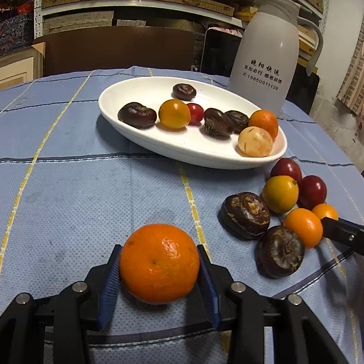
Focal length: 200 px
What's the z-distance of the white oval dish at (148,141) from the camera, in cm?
Roughly 16.2 centimeters from the viewpoint.

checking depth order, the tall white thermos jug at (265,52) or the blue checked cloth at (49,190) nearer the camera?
The blue checked cloth is nearer.

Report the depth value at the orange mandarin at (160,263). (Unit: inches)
The camera is 3.6 inches from the orange mandarin at (160,263).

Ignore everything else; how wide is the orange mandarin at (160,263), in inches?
About 1.6 inches across.

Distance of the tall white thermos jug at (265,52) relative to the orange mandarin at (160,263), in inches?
The distance is about 16.3 inches.

